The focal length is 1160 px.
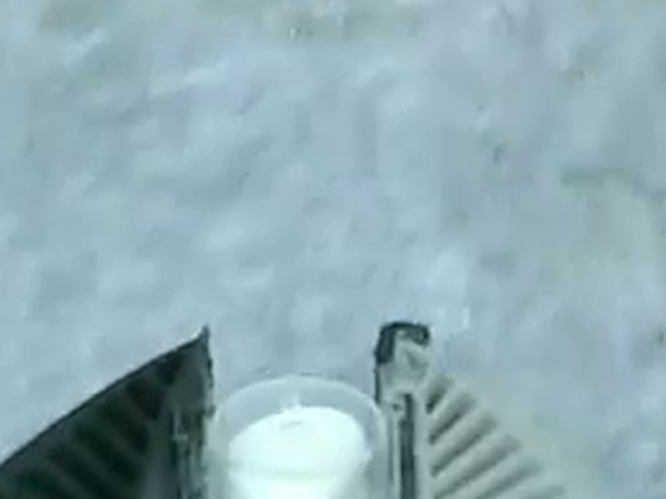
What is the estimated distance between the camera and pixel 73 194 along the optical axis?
14.9cm

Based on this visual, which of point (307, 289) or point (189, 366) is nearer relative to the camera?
point (189, 366)

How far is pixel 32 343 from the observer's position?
159mm

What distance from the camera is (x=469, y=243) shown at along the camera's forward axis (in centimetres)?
15.0

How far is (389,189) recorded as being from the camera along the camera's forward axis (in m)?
0.15

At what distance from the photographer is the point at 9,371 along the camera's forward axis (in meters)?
0.16

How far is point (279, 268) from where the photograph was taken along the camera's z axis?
153 millimetres

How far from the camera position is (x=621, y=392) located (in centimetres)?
15.9

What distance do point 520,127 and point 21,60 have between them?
0.06 meters

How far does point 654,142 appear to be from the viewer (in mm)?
144

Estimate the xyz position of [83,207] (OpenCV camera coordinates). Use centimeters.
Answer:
(-3.3, -0.6, 15.0)

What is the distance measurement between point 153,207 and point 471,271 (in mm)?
42

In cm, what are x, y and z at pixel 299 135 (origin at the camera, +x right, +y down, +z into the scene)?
(-0.4, -1.4, 14.5)

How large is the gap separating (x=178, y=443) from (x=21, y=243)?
0.04 meters

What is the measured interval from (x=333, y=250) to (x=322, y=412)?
0.085ft

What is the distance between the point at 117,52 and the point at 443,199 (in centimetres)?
4.5

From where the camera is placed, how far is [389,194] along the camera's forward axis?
148mm

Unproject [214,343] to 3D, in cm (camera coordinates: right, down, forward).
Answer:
(-1.6, 1.3, 15.8)

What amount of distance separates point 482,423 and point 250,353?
1.81 inches

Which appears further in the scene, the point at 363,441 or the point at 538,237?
the point at 538,237
